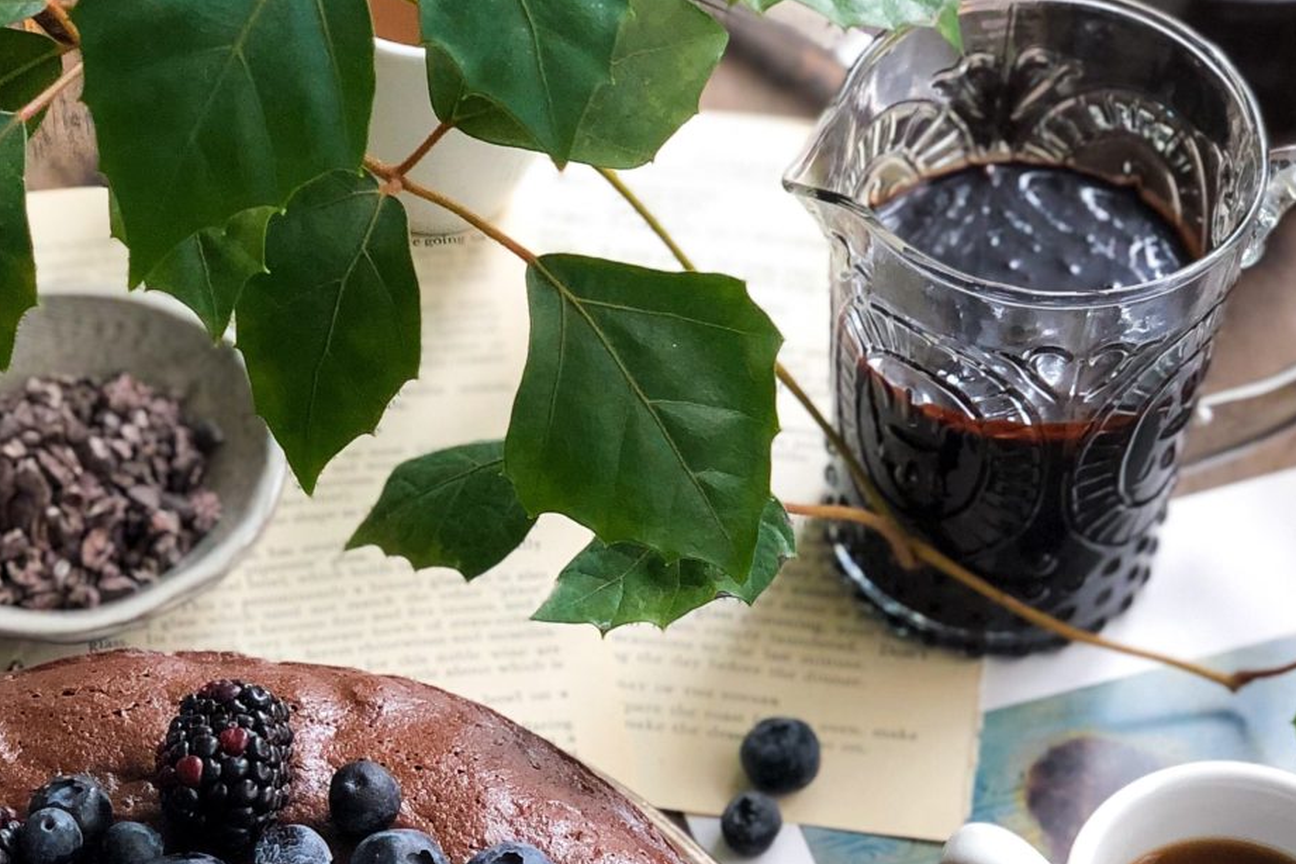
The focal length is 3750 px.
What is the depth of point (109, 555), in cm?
72.9
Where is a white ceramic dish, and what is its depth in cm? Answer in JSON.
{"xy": [52, 349], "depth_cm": 75.0}
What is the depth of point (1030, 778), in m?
0.734
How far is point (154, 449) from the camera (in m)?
0.737
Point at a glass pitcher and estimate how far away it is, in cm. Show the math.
Pixel: (1043, 363)
Opposite edges: (964, 645), (1141, 13)
Apparent size = √((1141 − 964)² + (645 − 13)²) = 656 px
Actual size ≈ 12.6 cm
Depth = focal length × actual size ÷ apparent size = 3750 × 12.6 ÷ 656 = 72.0 cm
